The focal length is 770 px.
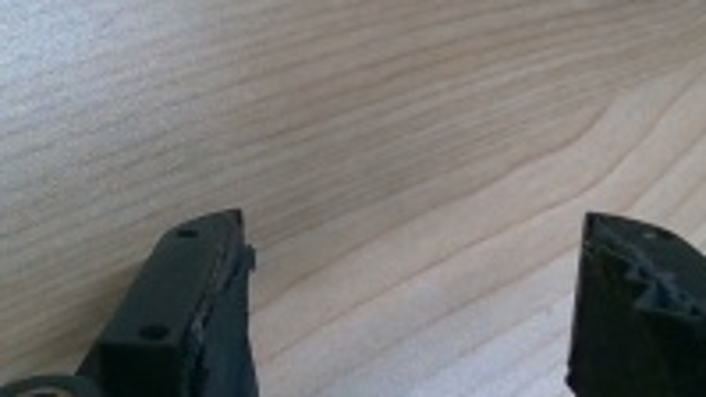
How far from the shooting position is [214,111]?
0.116 m

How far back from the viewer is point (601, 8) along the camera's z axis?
155mm

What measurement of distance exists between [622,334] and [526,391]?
0.191 ft

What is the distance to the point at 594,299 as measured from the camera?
95mm

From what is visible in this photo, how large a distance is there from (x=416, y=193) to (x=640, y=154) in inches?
2.16

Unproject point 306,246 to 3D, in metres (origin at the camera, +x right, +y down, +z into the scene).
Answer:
(-0.007, 0.008, 0.122)

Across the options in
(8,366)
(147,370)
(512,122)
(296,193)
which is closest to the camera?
(147,370)

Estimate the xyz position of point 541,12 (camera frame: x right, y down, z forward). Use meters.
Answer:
(0.035, -0.034, 0.148)

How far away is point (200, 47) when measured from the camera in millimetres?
116

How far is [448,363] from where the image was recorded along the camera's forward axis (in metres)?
0.134

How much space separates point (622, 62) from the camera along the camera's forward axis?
157 mm

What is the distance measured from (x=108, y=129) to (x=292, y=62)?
31 millimetres

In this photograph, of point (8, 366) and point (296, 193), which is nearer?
point (8, 366)

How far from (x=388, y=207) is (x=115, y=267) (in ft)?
0.150

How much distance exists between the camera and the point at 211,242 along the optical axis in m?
0.088

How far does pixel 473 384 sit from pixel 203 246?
0.068 metres

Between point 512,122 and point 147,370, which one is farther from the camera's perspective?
point 512,122

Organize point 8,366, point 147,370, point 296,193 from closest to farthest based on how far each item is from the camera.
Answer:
point 147,370 → point 8,366 → point 296,193

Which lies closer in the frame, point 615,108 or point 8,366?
point 8,366

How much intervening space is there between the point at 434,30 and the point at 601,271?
0.193 feet

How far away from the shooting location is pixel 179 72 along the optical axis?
0.374 ft

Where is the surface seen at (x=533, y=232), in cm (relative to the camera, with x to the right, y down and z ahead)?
(3.4, 0.6, 14.4)

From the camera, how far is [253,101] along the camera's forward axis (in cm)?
11.9
